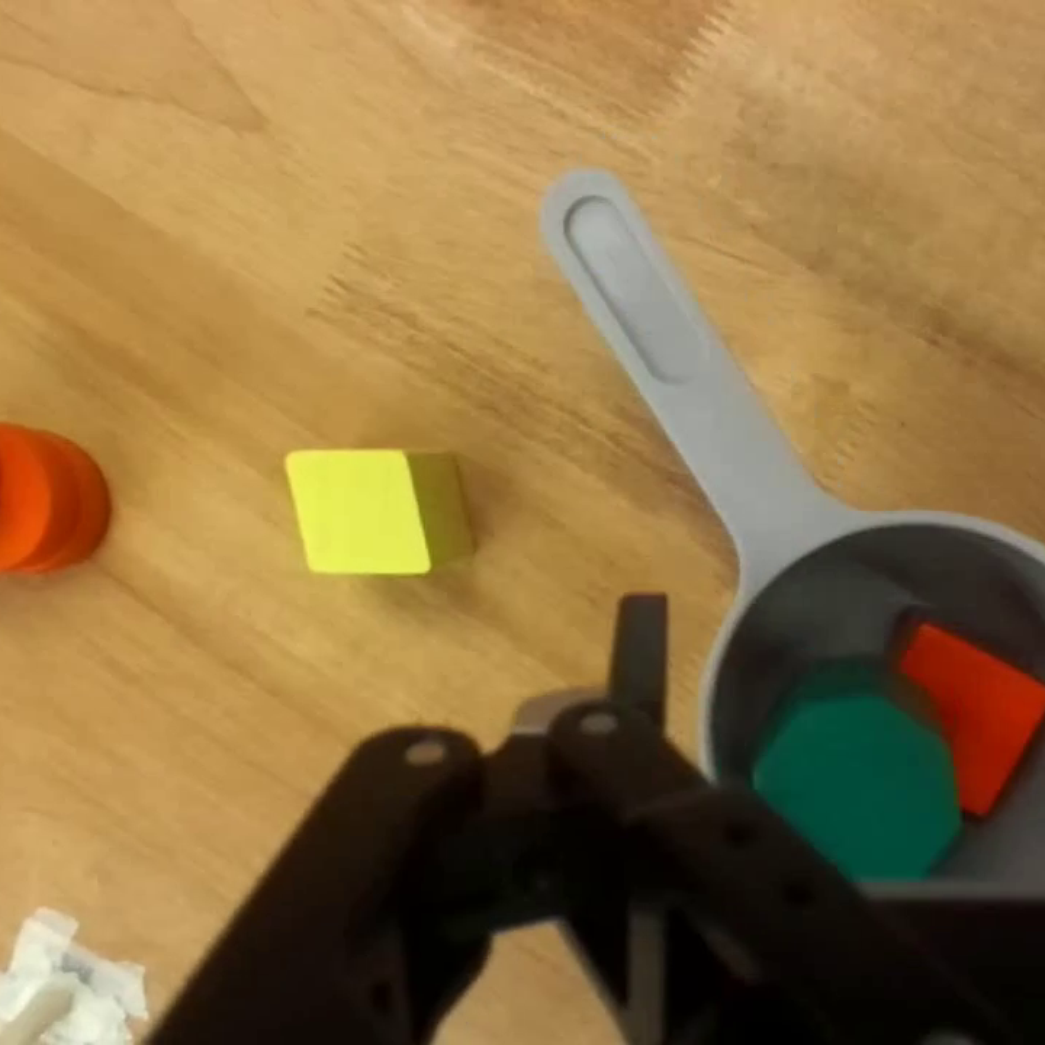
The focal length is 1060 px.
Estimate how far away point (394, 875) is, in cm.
9.5
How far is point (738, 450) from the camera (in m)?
0.206
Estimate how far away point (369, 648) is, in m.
0.278
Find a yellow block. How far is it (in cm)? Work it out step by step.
Position in the image: (380, 517)
Opposite edges: (296, 512), (463, 512)
Apparent size = 463 - 296 = 167 px
Physical size ≈ 3.8 cm
Depth = focal length × physical size / apparent size = 1060 × 3.8 / 167 = 24.1 cm
